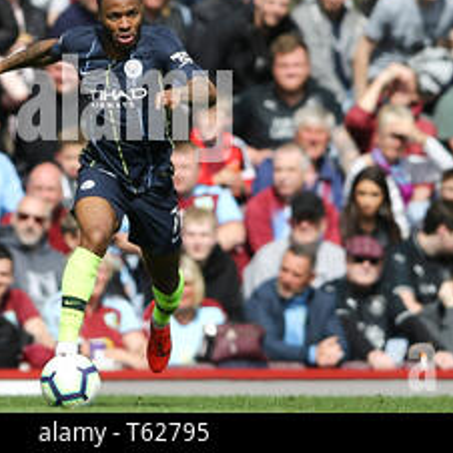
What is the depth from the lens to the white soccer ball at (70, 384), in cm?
1053.1
